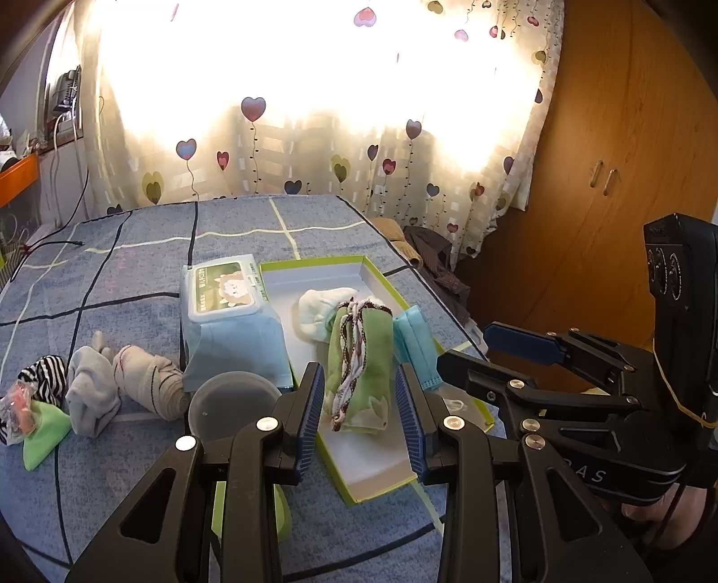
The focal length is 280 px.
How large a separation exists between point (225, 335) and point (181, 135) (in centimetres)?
50.1

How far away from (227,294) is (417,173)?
2.578ft

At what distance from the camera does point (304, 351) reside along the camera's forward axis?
0.28 meters

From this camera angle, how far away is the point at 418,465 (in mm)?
71

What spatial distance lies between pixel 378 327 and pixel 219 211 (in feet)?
1.37

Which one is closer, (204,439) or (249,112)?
(204,439)

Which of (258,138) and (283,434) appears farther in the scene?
(258,138)

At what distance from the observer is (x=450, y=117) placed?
2.235 ft

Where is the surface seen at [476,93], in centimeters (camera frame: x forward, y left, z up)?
(61.2, -37.0, 64.1)

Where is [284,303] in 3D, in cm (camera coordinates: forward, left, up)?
(32.6, 8.7, -0.3)

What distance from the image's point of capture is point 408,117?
0.67m

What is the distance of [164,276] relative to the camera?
310 mm

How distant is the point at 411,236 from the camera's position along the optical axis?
0.91 m

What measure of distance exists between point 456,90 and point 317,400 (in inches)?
35.79

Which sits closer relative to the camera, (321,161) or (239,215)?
(239,215)

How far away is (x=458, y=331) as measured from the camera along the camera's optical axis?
0.34 m

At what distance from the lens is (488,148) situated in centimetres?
73.1
